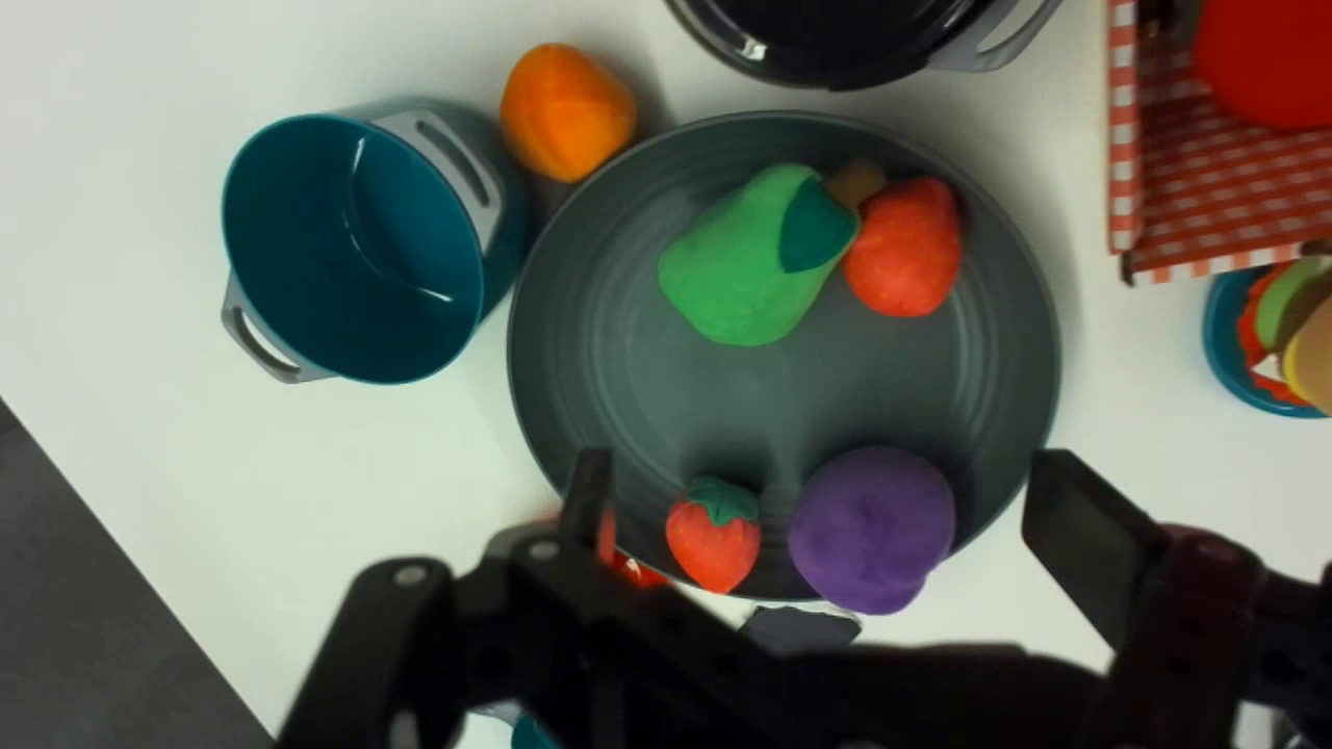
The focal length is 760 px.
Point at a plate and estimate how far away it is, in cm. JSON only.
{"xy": [770, 390], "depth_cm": 39.1}
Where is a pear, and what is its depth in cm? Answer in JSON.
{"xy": [750, 270], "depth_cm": 29.4}
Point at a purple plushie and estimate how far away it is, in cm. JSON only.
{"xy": [873, 528], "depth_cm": 34.6}
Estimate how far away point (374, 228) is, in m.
0.389
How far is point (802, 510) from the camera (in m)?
0.371
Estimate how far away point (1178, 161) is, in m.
0.270
